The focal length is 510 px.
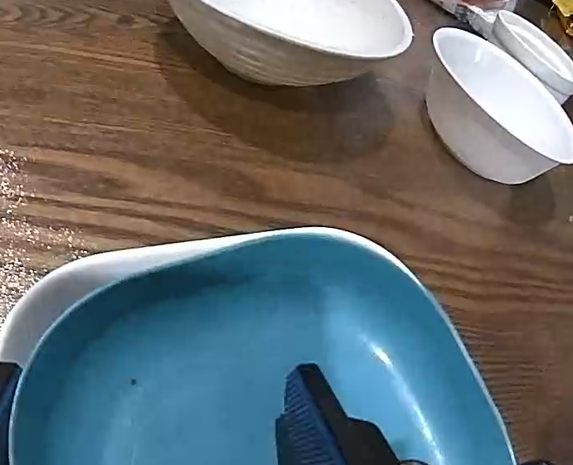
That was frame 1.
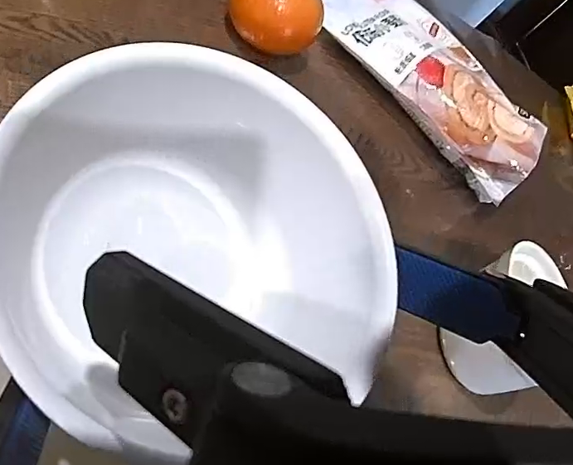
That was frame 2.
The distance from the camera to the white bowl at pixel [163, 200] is 0.162 m.
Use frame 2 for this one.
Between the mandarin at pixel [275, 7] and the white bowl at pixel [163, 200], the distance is 0.171 m.
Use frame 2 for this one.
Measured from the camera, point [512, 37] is 3.239 m away.
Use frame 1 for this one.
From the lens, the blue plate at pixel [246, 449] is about 0.124 m away.
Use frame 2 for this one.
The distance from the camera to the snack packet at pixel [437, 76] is 0.347 m.
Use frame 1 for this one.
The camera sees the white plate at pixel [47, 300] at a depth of 0.120 m.
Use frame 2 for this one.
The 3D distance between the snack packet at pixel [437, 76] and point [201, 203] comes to 0.249 m.
